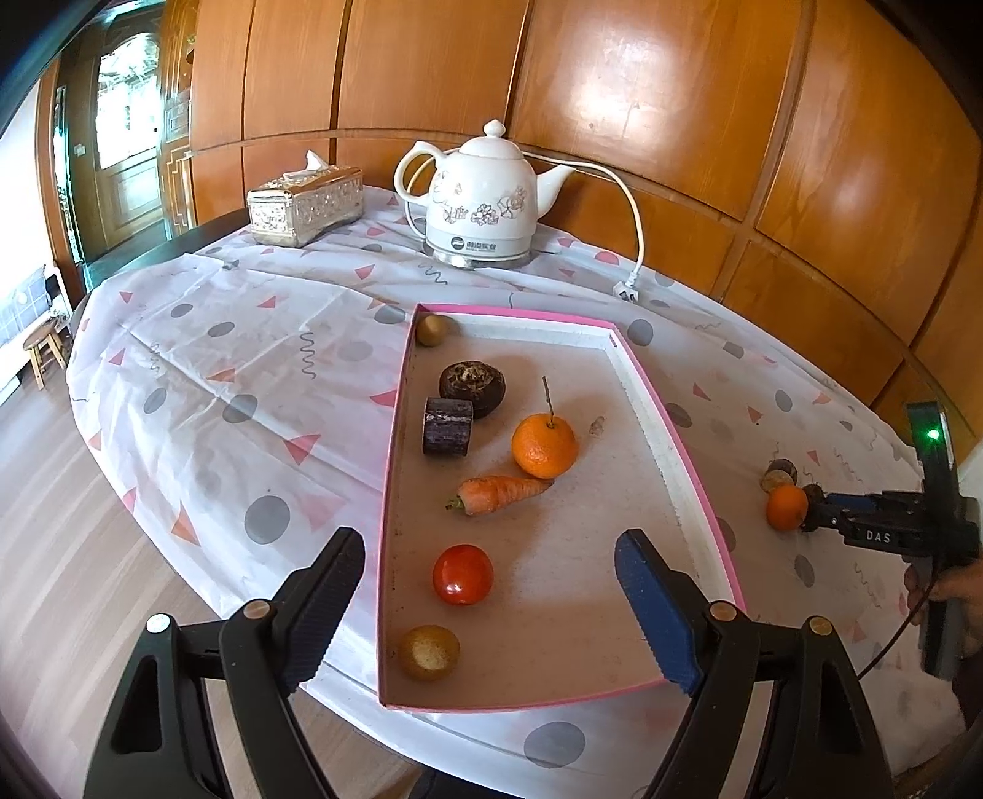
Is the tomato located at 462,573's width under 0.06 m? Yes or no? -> Yes
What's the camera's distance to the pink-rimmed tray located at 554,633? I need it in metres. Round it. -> Approx. 0.17 m
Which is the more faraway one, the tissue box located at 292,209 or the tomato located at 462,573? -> The tissue box
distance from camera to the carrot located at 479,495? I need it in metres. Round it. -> Approx. 0.20 m
